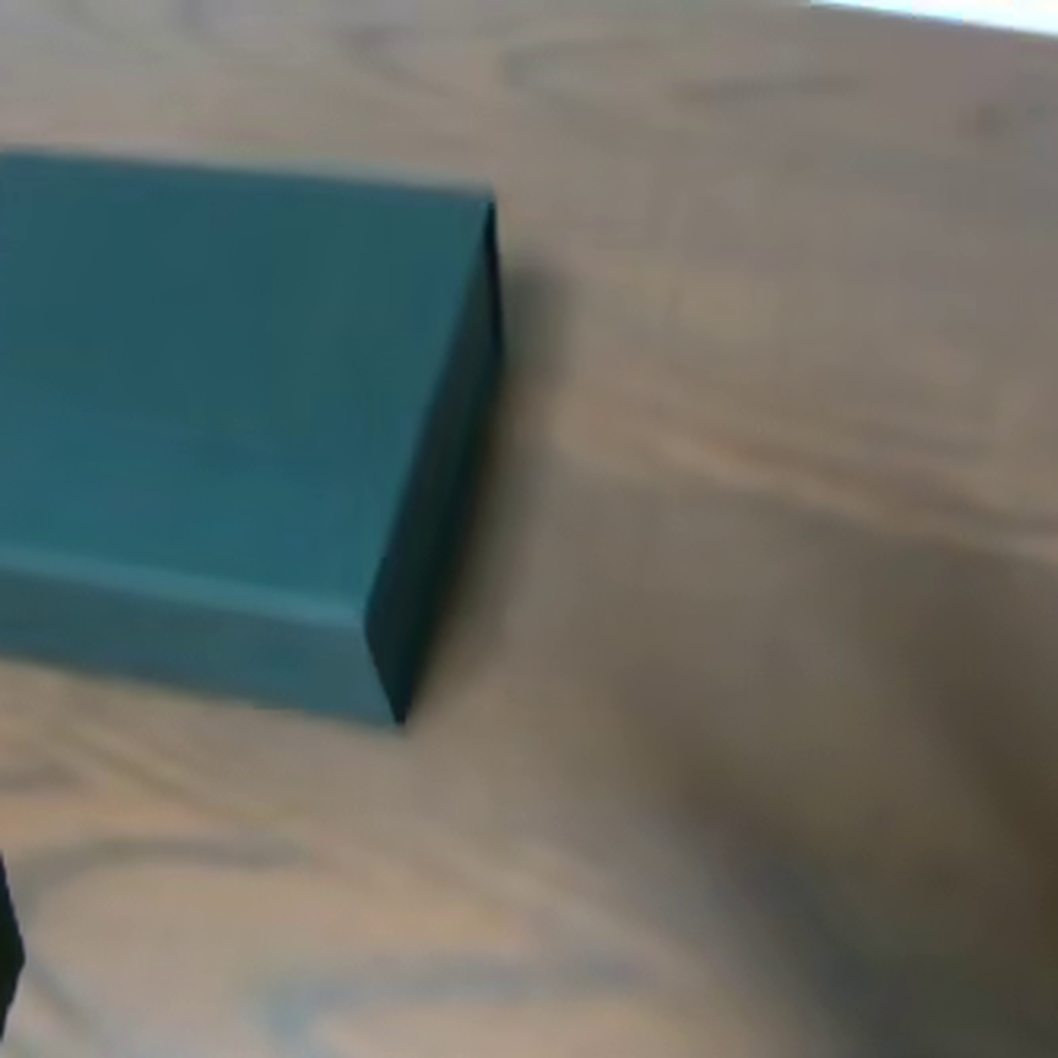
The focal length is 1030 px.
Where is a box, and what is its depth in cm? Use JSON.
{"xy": [121, 476], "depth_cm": 31.1}
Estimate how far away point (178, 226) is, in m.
0.370
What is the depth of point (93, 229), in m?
0.371
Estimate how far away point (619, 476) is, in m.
0.405
